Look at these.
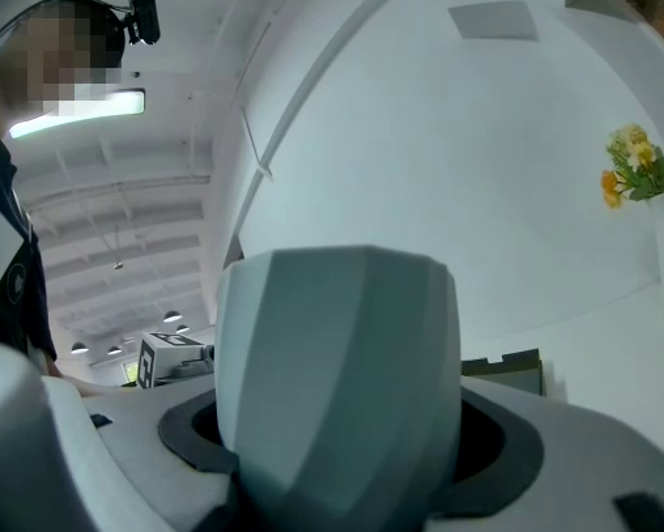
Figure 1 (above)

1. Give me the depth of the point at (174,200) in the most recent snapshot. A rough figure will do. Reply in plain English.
The distance from the camera to the point at (174,200) in the most recent snapshot is 3.0 m.
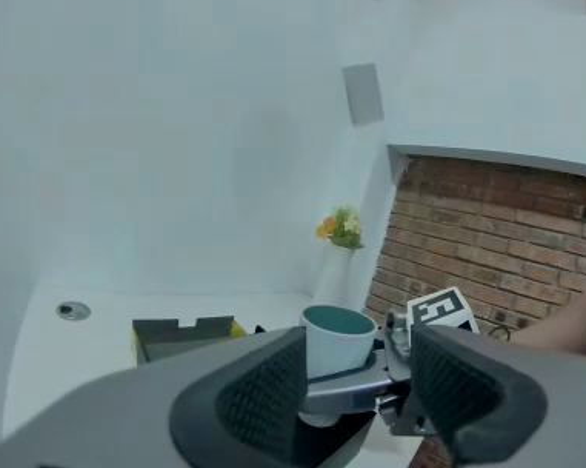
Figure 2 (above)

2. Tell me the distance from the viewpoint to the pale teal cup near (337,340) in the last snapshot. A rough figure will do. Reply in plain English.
The pale teal cup near (337,340) in the last snapshot lies at roughly 0.2 m from the camera.
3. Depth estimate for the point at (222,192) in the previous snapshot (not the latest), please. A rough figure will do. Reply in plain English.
The scene depth at the point at (222,192) in the previous snapshot (not the latest) is 2.1 m.
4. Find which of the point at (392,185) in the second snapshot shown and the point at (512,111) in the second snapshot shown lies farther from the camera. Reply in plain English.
Of the point at (392,185) in the second snapshot shown and the point at (512,111) in the second snapshot shown, the one farther from the camera is the point at (392,185) in the second snapshot shown.
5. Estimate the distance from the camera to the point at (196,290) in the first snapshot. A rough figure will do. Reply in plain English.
The point at (196,290) in the first snapshot lies at roughly 5.7 m from the camera.
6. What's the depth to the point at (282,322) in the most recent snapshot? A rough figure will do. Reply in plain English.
Looking through the camera, the point at (282,322) in the most recent snapshot is about 0.6 m away.
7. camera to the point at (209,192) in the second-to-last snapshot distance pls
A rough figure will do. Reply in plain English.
The point at (209,192) in the second-to-last snapshot is at a depth of 2.6 m.
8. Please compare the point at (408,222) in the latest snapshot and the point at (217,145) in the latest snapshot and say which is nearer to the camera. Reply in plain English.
In the depth comparison of the point at (408,222) in the latest snapshot and the point at (217,145) in the latest snapshot, the closer one is the point at (217,145) in the latest snapshot.
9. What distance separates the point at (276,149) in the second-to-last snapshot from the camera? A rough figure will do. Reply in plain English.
As far as I can tell, the point at (276,149) in the second-to-last snapshot is 1.2 m from the camera.
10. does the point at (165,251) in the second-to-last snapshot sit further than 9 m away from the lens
No
